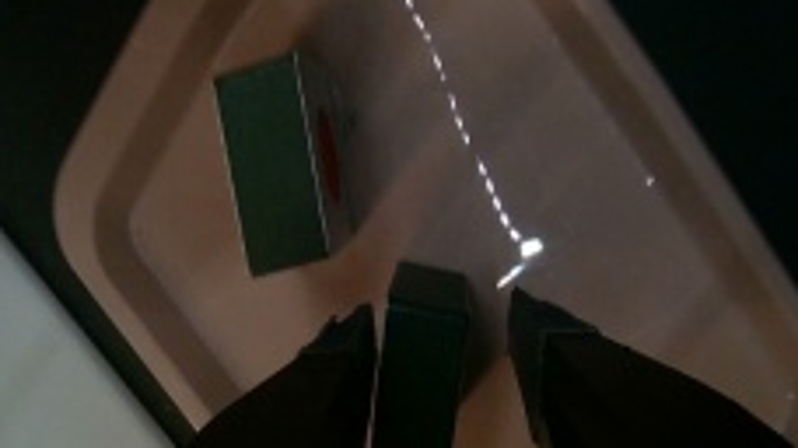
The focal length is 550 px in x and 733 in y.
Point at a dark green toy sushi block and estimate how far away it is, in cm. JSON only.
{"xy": [432, 376], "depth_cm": 13.0}
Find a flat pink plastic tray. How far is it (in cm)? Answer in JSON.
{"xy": [631, 166], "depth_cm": 16.2}
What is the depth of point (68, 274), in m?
0.168
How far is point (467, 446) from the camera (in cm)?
17.2
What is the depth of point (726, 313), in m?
0.167
